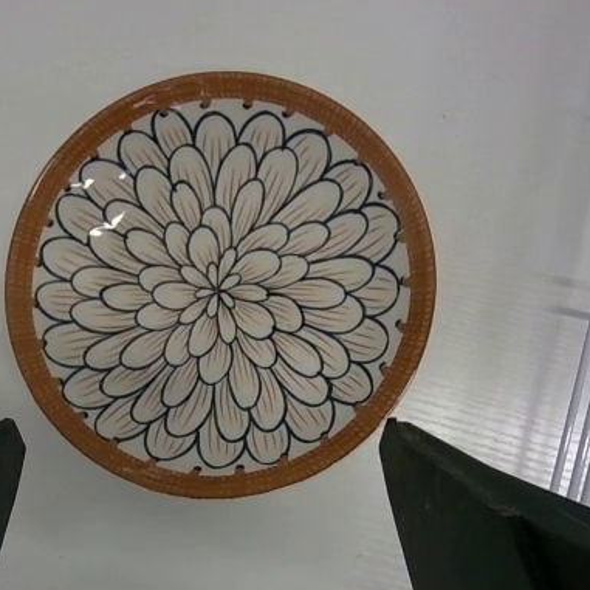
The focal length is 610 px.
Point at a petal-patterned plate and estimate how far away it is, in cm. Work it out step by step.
Location: (222, 276)
Edges: (6, 284), (434, 284)
Span in pixels = 434 - 6 = 428 px
Actual span ≈ 20.5 cm
Depth = focal length * actual span / span in pixels = 610 * 20.5 / 428 = 29.2 cm
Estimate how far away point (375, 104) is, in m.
0.317
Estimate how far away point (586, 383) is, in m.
0.287
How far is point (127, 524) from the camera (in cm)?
31.3
